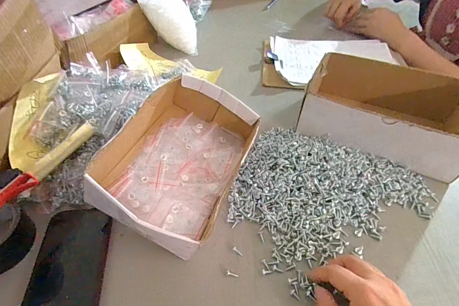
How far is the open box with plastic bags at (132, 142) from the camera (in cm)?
40.9
